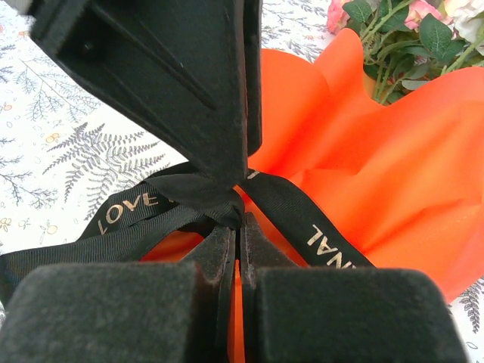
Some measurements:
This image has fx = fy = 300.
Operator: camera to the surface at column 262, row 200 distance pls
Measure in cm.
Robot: about 16.4 cm
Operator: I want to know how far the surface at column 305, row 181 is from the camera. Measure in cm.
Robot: about 21.3 cm
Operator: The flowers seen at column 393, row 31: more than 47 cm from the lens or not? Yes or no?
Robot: no
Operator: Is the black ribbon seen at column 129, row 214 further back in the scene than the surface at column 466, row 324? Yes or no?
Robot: no
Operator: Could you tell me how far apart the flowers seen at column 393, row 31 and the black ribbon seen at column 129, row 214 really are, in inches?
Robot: about 13.5 in
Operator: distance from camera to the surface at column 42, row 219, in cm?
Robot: about 25.1 cm
